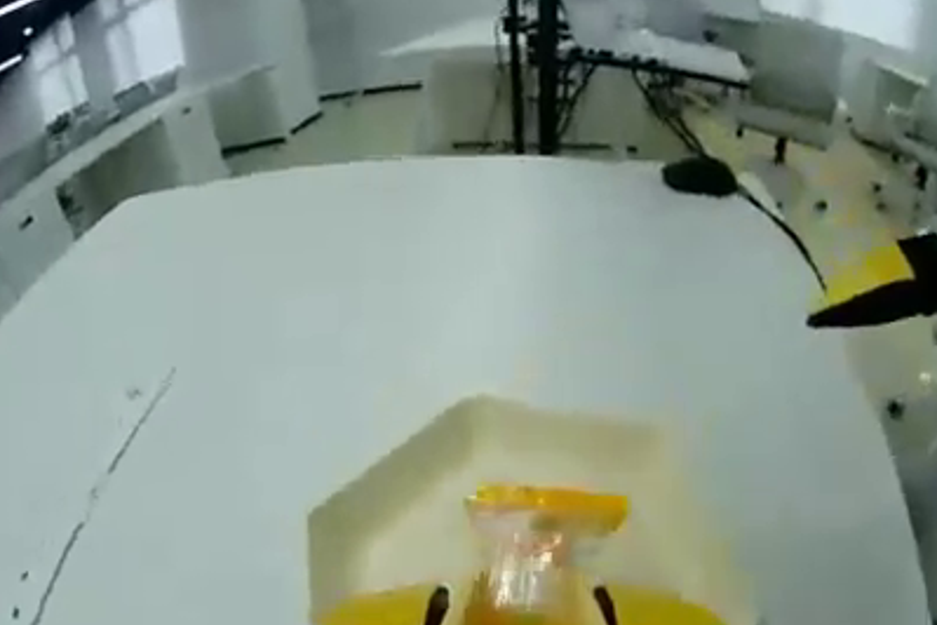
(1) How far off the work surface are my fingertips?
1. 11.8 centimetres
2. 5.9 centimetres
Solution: 1
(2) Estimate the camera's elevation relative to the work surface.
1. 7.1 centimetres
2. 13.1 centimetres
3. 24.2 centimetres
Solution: 3
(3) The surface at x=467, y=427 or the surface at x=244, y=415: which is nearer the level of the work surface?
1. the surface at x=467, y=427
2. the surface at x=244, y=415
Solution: 2
